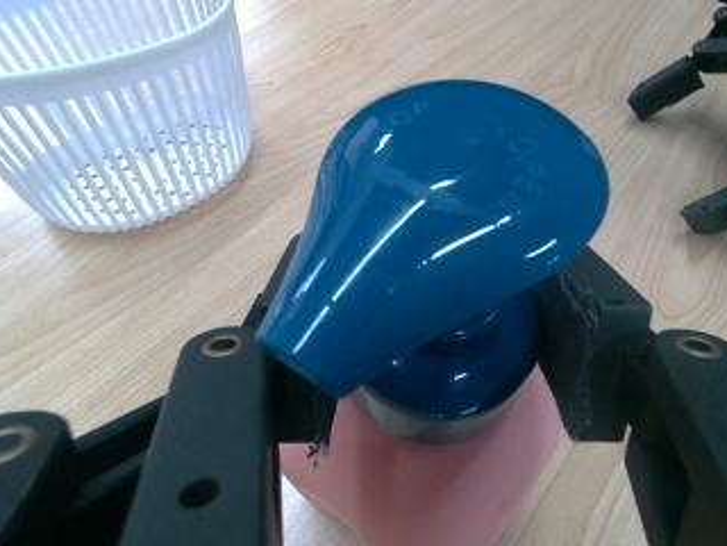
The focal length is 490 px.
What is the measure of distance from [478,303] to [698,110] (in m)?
0.343

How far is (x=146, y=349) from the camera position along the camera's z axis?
0.758 feet

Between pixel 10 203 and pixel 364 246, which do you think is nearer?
pixel 364 246

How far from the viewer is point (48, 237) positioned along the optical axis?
0.272 metres

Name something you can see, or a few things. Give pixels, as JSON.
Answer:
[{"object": "pink bottle", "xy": [421, 483]}]

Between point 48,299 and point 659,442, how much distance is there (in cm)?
26.6

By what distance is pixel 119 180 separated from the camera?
0.787 ft

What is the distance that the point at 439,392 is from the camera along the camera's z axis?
0.087m

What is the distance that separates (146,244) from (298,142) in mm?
107

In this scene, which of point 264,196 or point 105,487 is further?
point 264,196

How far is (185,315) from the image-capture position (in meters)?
0.241

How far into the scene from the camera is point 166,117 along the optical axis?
227mm

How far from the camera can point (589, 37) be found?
36.9 cm

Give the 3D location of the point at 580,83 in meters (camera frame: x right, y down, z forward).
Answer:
(0.154, -0.135, 0.337)

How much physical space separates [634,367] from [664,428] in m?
0.012

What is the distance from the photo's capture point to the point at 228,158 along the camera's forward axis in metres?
0.271

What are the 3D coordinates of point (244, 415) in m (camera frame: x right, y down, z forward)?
(-0.015, 0.018, 0.063)

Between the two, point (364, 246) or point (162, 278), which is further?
point (162, 278)
